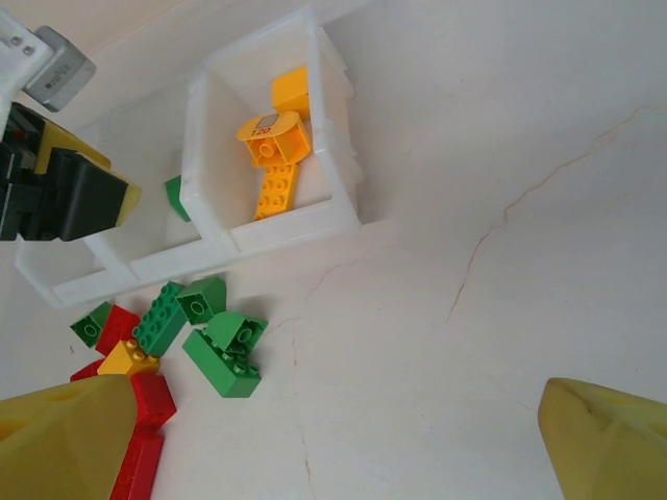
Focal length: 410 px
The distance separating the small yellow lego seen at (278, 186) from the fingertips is 0.289 meters.
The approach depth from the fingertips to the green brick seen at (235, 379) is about 0.161 meters.
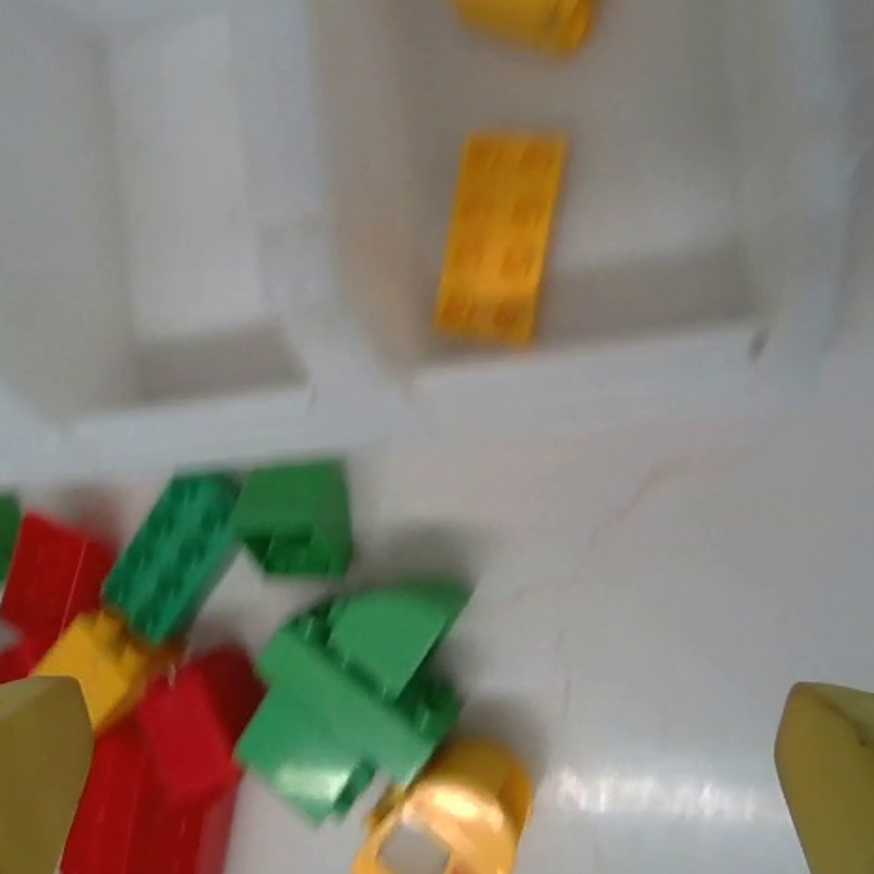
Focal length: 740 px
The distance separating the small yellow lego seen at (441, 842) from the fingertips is 0.160 meters.
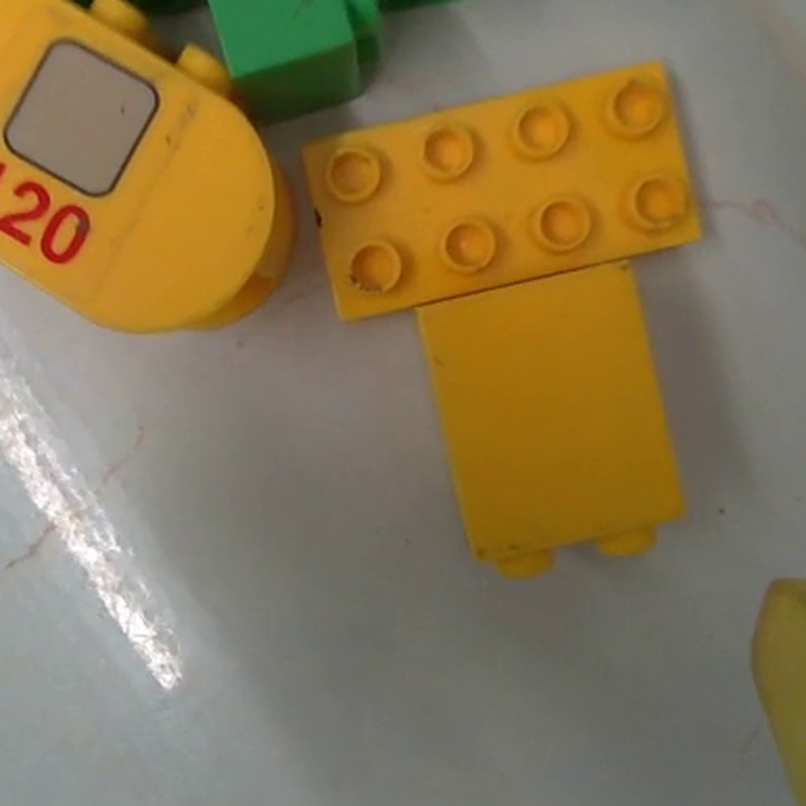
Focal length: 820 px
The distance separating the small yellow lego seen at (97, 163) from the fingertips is 0.075 meters.
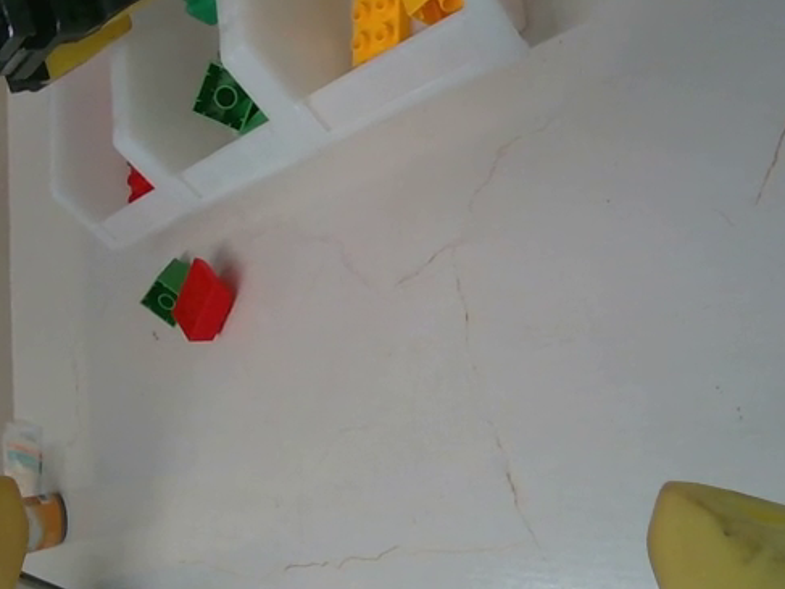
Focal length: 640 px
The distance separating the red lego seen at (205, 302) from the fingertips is 0.331 meters.
